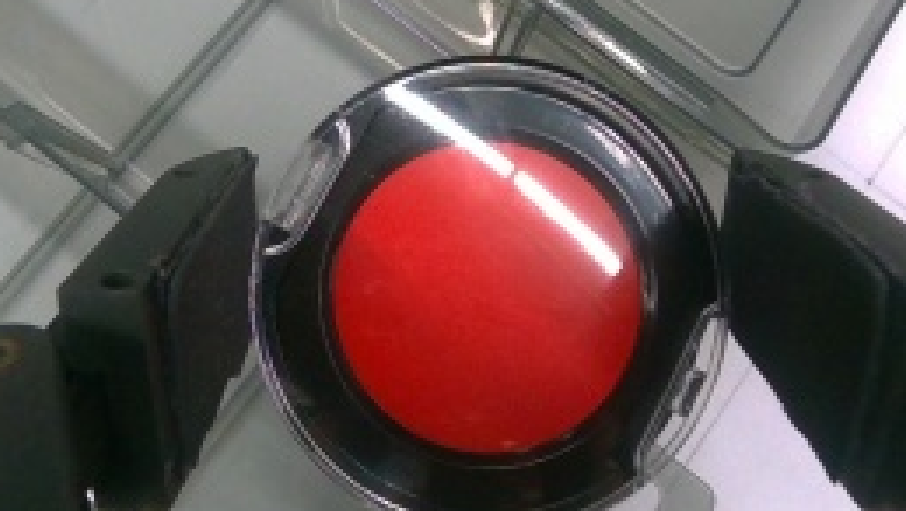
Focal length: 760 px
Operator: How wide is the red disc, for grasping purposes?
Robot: The red disc measures 3.7 centimetres across.
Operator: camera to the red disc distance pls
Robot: The estimated depth of the red disc from the camera is 9.2 centimetres.
